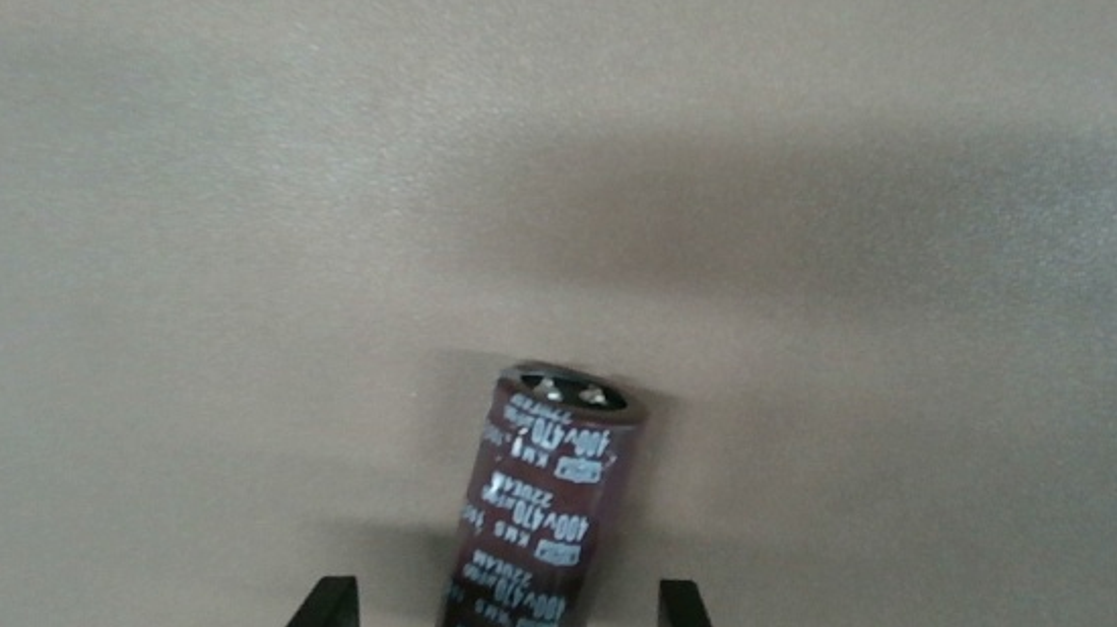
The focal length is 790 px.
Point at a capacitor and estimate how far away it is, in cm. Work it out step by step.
Location: (539, 530)
Endpoints: (459, 518), (596, 556)
Size in the image = √((596 - 459)² + (556 - 518)²) = 142 px
Actual size ≈ 2.7 cm
Depth = focal length · actual size / size in the image = 790 · 2.7 / 142 = 15.0 cm
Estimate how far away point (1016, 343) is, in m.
0.151
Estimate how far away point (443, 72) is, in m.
0.154
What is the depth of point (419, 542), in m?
0.175
